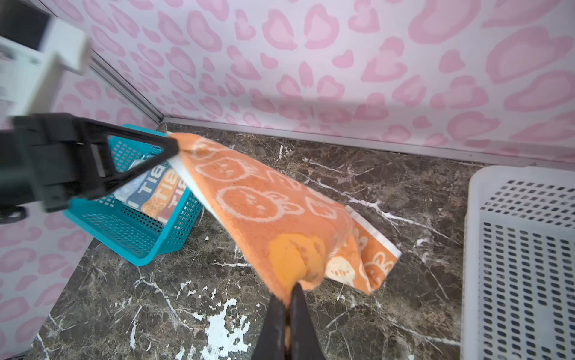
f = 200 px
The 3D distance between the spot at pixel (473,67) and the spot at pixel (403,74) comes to 8.8 cm.
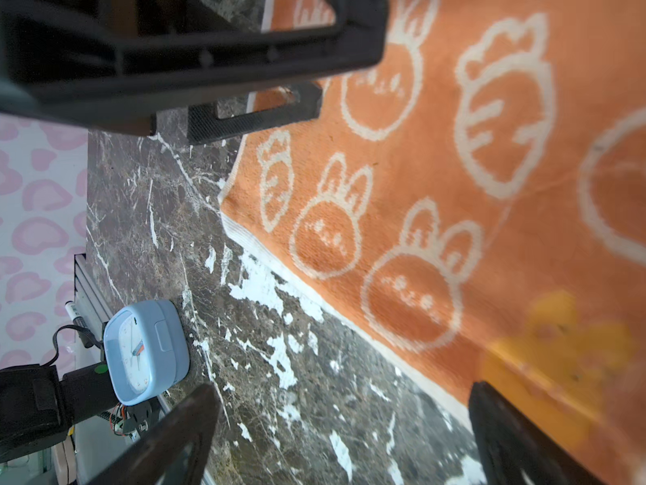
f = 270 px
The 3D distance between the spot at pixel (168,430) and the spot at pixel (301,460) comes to 16.2 cm.
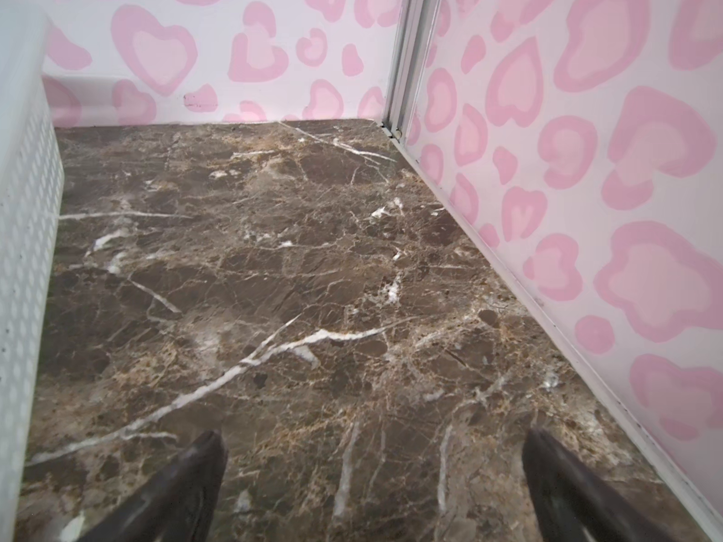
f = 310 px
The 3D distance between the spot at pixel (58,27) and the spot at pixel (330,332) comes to 37.3 cm.
